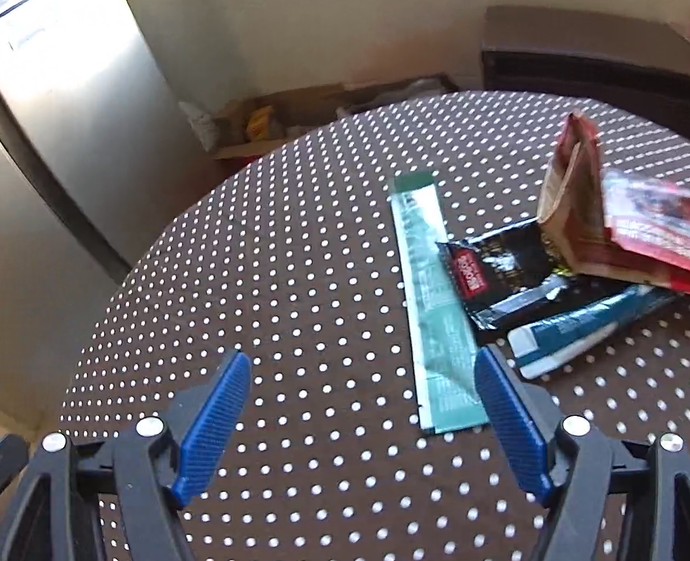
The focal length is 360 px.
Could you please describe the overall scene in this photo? A gripper with blue pads on its two fingers is held over a table with a dark, white-dotted covering. Several packets and wrappers lie towards the right side of the table. Behind it are a shiny metallic surface on the left, a box of assorted items by the wall and a dark brown piece of furniture.
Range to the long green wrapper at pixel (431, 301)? 17 cm
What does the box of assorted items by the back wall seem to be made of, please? It seems to be made of cardboard.
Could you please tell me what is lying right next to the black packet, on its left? A long, pale green sachet is lying just to the left of the black packet.
